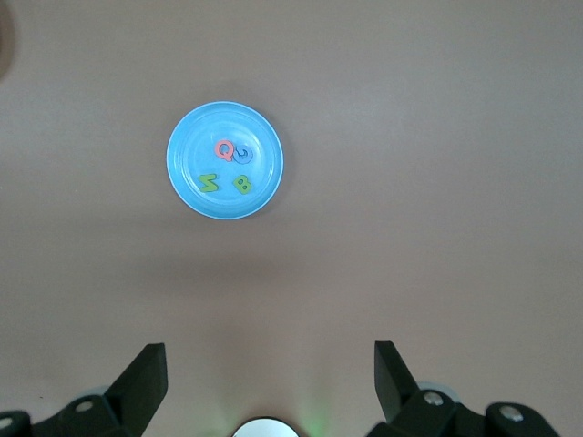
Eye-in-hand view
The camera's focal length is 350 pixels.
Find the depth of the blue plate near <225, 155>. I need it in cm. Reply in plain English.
The distance from the camera to the blue plate near <225, 155> is 61.0 centimeters.
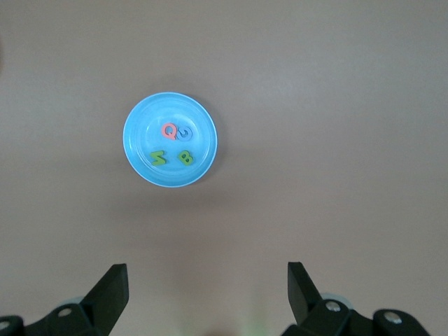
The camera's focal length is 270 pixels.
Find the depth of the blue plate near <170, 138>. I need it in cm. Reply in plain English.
The distance from the camera to the blue plate near <170, 138> is 57.7 centimeters.
